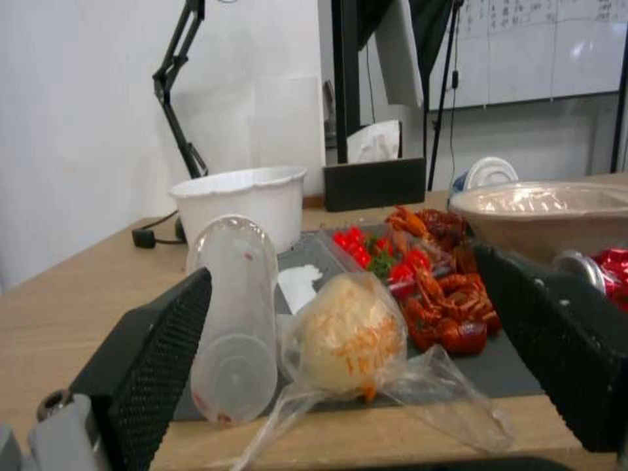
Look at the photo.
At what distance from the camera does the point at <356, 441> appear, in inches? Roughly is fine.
8 inches
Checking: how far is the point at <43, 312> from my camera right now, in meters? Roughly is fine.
0.40 meters
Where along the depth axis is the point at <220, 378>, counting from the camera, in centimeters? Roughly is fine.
20 centimeters
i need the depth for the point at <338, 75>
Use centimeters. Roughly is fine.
102 centimeters
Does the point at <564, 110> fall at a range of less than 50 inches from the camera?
no
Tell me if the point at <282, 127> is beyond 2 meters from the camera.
no
